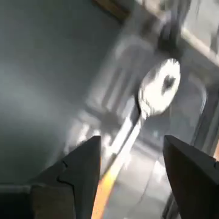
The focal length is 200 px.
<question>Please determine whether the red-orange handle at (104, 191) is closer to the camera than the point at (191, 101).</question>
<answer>yep</answer>
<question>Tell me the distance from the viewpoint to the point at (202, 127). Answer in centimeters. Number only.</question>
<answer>26.3</answer>
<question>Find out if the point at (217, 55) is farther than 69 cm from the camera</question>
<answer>nope</answer>
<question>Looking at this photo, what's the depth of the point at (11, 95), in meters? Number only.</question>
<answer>0.213</answer>
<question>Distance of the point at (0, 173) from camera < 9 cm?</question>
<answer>nope</answer>
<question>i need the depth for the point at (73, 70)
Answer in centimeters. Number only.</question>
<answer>23.8</answer>
